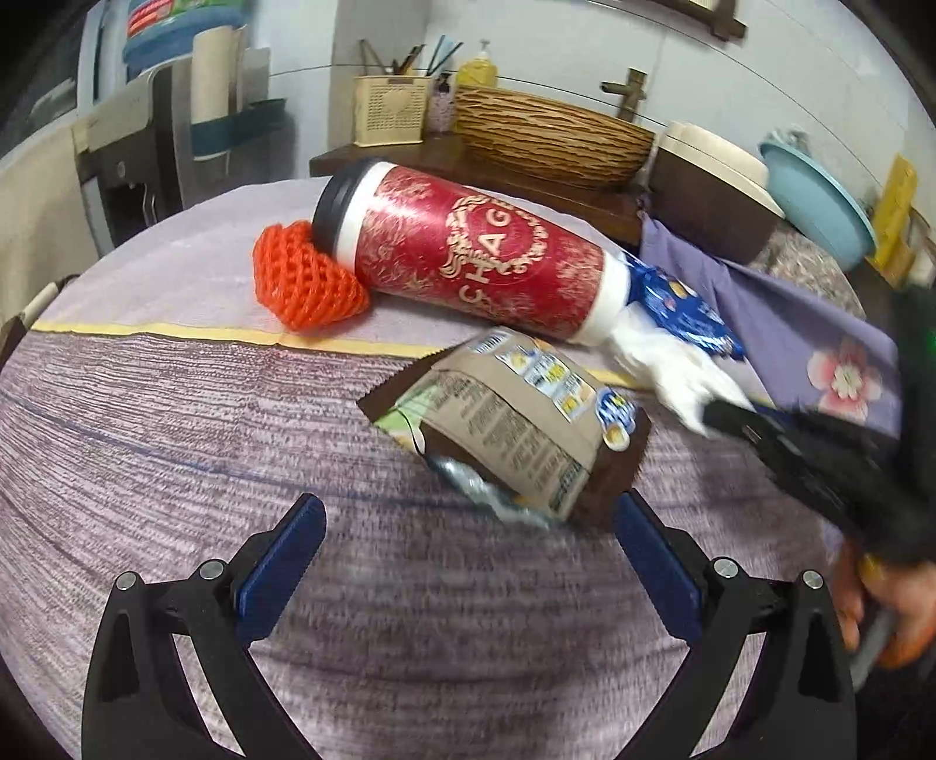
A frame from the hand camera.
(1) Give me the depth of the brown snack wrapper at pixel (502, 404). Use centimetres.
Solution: 16.5 centimetres
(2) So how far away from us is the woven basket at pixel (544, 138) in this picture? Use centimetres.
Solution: 43.0 centimetres
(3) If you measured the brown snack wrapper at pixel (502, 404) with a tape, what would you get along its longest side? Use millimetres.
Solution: 133 millimetres
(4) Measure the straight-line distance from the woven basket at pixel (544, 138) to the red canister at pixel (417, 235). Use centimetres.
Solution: 42.9 centimetres
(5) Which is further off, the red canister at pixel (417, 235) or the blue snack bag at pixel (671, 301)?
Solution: the blue snack bag
